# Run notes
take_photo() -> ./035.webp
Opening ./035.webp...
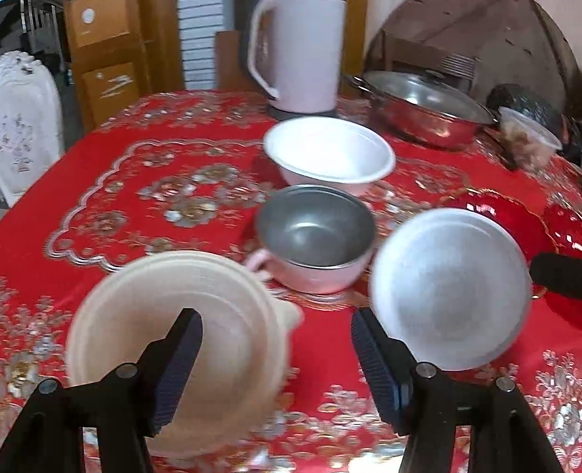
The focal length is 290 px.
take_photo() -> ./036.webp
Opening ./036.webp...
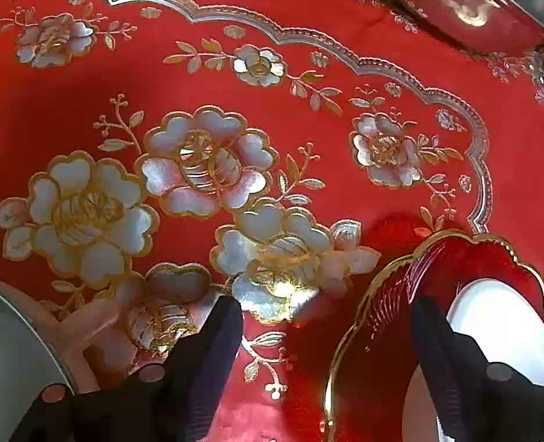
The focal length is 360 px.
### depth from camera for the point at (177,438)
The camera sees the point at (177,438) at a depth of 6.6 centimeters.

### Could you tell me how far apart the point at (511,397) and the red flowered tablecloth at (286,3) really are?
A straight line from the point at (511,397) to the red flowered tablecloth at (286,3) would be 23.0 centimeters long.

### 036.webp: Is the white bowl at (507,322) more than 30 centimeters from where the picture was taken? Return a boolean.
false

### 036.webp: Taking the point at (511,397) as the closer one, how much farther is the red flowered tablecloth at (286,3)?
From the camera, the red flowered tablecloth at (286,3) is more distant than the point at (511,397) by 13.9 centimeters.

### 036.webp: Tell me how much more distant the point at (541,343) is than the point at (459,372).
The distance from the camera to the point at (541,343) minus the distance to the point at (459,372) comes out to 5.5 centimeters.

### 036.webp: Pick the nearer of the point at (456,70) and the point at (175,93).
Comparing the point at (456,70) with the point at (175,93), the nearer to the camera is the point at (175,93).

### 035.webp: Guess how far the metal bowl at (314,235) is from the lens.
Seen from the camera, the metal bowl at (314,235) lies at a depth of 28.2 centimeters.

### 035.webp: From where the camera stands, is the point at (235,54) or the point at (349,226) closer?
Checking the point at (235,54) against the point at (349,226), the one with less depth is the point at (349,226).

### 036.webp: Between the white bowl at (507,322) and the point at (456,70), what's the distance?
The distance separating the white bowl at (507,322) and the point at (456,70) is roughly 19.5 centimeters.

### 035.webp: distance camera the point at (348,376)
The range from the camera to the point at (348,376) is 19.2 centimeters.

